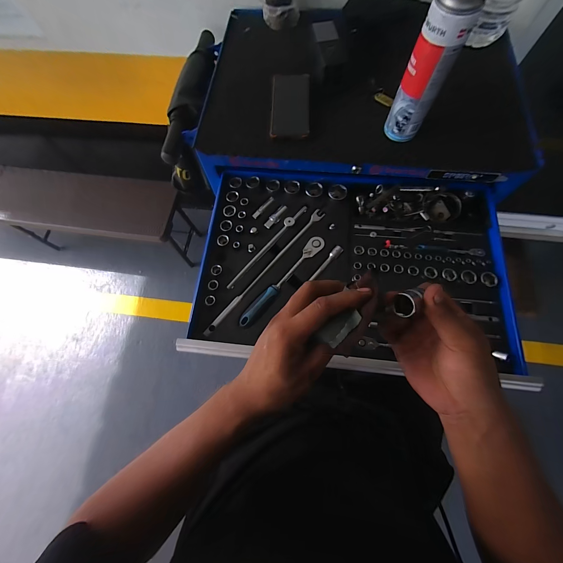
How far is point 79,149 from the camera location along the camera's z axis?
140.0 centimetres

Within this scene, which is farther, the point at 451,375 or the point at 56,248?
the point at 56,248

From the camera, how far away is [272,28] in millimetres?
620

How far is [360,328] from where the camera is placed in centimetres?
22.2

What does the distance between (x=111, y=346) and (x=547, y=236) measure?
8.083 feet

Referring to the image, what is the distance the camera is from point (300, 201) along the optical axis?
1.821ft

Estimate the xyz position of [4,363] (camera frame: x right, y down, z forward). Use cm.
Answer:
(-137.8, 40.9, 124.3)

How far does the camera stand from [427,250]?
51.2cm

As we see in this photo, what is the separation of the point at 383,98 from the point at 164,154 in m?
0.49

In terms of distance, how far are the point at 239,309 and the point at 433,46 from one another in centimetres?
51.0

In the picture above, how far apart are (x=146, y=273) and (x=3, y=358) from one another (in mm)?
780

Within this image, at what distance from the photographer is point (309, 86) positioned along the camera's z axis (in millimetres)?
534

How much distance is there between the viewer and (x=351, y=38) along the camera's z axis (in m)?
0.57

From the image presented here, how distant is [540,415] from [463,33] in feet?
5.62

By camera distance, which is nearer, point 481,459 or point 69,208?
point 481,459

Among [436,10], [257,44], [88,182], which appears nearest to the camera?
[436,10]

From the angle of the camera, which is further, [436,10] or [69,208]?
[69,208]

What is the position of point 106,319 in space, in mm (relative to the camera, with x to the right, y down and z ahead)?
(-950, 208, 1359)

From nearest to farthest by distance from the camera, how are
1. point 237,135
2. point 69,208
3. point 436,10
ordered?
point 436,10 → point 237,135 → point 69,208

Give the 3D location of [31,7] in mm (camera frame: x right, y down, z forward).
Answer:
(-713, -781, 713)

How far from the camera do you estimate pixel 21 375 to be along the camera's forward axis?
123.4 cm

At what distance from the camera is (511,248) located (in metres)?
1.40

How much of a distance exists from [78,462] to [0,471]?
0.35 metres
